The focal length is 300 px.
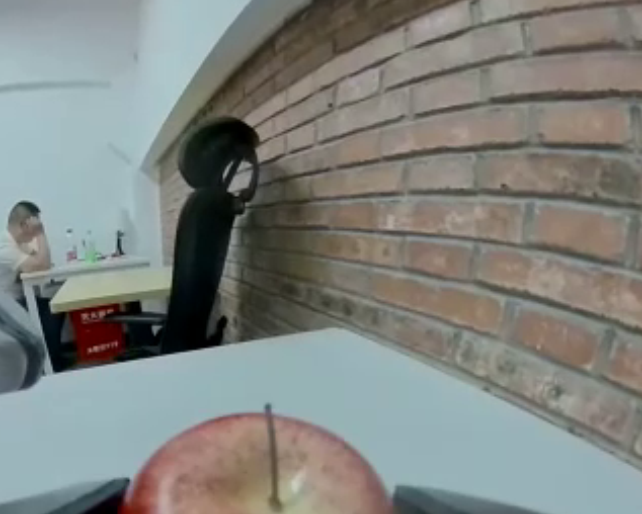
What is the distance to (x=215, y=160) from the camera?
2.192 ft

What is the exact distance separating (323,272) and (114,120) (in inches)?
89.68

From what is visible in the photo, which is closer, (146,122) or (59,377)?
(59,377)

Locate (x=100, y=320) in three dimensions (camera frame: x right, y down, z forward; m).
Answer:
(-1.347, 0.330, 1.564)

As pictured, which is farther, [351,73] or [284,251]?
[284,251]

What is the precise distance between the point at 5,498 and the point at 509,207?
0.60 m

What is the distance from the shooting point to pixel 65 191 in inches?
70.21

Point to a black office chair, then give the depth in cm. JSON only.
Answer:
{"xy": [219, 158], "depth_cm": 67.8}

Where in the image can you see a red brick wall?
(604, 130)

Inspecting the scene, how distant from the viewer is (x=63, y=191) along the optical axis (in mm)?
1776

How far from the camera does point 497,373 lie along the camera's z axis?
36.5 centimetres

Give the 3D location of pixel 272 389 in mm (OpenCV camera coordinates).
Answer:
(-57, 160, 344)

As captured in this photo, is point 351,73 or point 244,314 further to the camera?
point 244,314

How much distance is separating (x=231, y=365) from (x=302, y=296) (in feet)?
1.12

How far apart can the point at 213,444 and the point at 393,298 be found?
1.555 feet

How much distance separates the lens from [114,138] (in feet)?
6.55

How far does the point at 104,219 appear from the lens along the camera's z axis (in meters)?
1.96

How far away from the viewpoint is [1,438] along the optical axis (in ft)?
0.57

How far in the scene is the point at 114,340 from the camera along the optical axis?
161.3 cm
